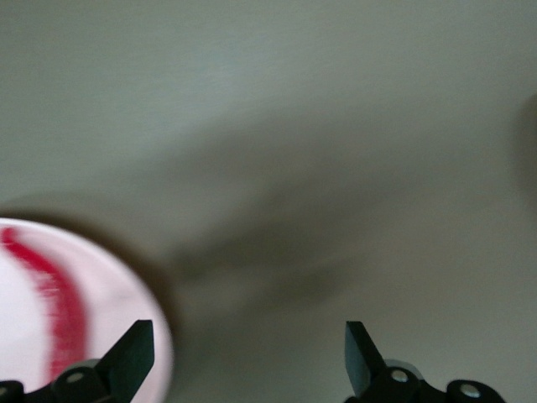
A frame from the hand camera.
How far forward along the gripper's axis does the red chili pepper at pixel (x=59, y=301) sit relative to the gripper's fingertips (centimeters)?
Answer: 5.8 centimeters
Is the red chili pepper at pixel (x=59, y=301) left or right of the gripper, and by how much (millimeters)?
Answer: Left: 136 millimeters
